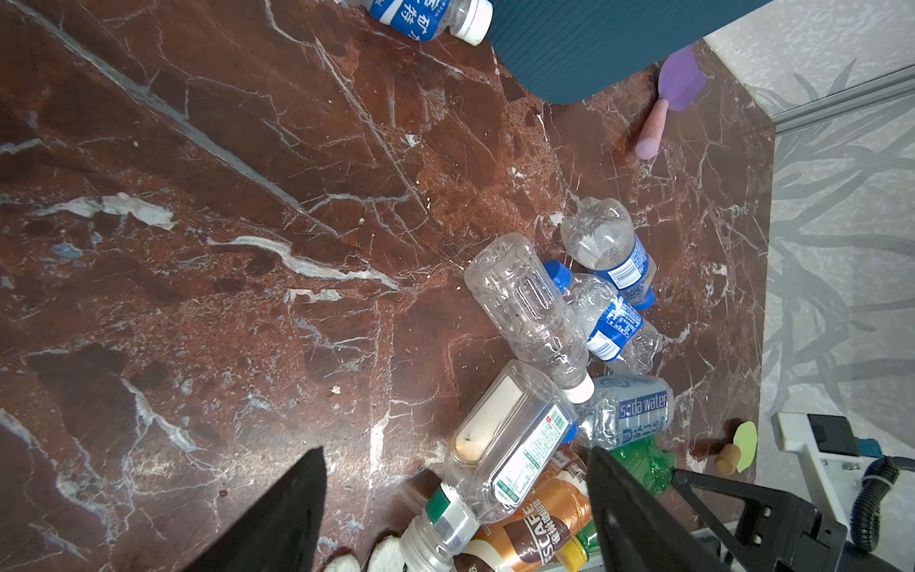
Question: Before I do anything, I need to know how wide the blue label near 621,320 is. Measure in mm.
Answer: 37

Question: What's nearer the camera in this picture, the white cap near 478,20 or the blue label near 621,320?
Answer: white cap

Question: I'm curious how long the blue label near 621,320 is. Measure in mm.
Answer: 58

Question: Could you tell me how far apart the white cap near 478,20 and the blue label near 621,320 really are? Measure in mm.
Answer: 282

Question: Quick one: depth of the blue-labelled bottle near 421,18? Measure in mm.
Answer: 233

